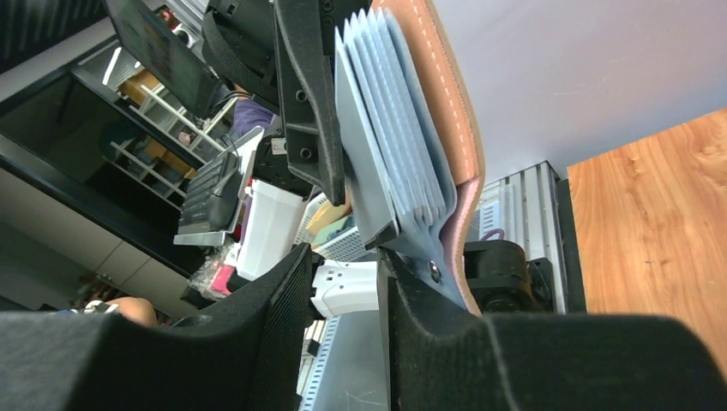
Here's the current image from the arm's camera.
How much reach is still needed along the approach axis to get level with the fanned pale leaves at <386, 128>?
Answer:
Around 0.6 cm to go.
Sideways distance, fingertips to the fanned pale leaves at <386, 128>?
Answer:
1.4 cm right, approximately.
how far left-right is the tiny stud at <435, 272> relative to the hand
Answer:
Roughly 3.0 cm right for the tiny stud at <435, 272>.
